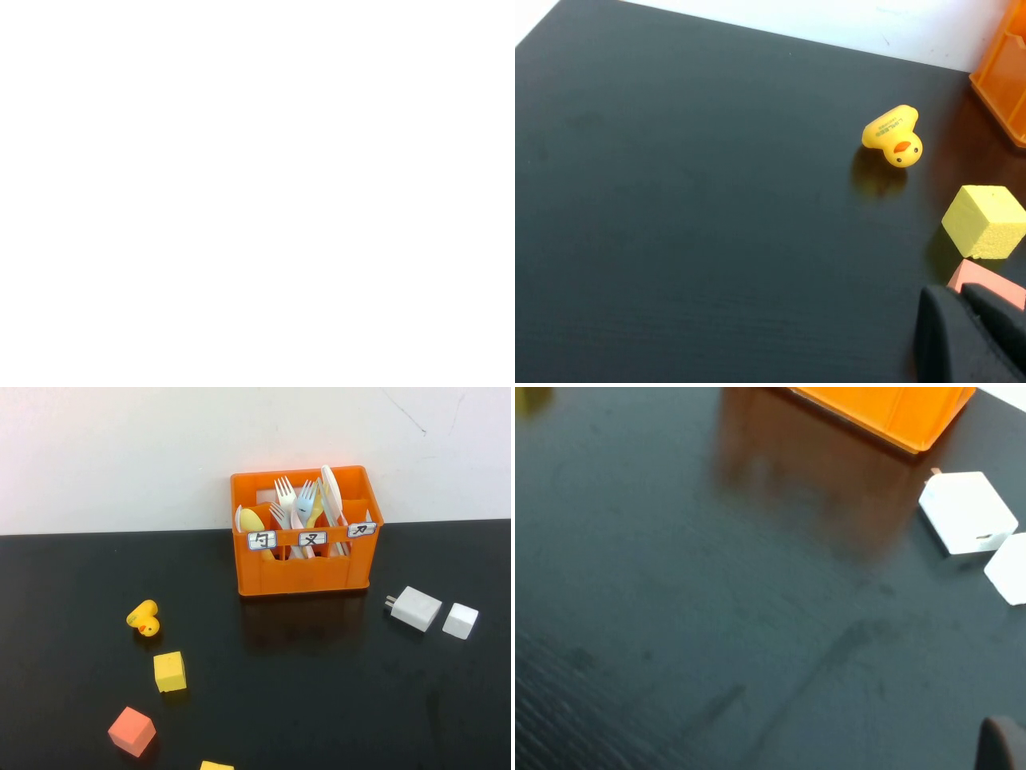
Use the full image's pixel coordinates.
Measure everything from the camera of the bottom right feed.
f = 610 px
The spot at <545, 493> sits 380 mm from the camera.
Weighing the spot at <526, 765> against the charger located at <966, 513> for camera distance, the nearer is the spot at <526, 765>.
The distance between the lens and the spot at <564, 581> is 340 mm.
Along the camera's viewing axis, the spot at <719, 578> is 364 mm out.
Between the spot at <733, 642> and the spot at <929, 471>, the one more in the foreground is the spot at <733, 642>.
